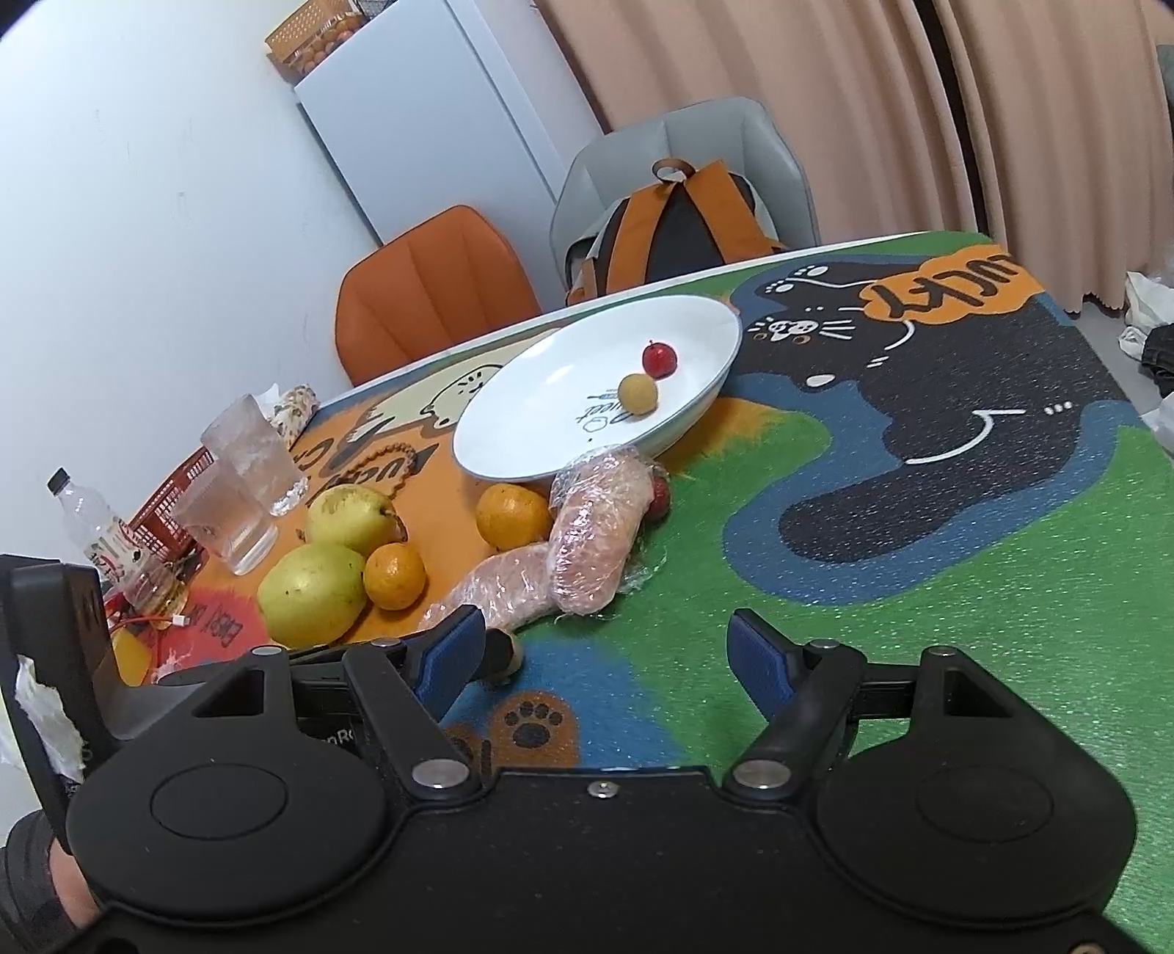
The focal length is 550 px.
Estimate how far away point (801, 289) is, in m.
0.419
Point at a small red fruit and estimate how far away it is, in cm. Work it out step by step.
Location: (662, 498)
Opposite edges: (655, 522), (664, 478)
Span in the image = sqrt((664 - 655)^2 + (522 - 478)^2) = 45 px
Real span ≈ 2.3 cm
Distance = focal length * real span / span in the image = 550 * 2.3 / 45 = 28.1 cm
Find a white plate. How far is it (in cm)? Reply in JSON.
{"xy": [548, 409], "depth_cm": 41.1}
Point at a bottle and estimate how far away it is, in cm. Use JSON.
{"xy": [148, 577], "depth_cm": 46.1}
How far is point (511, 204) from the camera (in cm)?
112.1
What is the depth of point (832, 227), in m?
1.368
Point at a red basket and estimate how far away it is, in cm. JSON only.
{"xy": [152, 525], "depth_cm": 57.1}
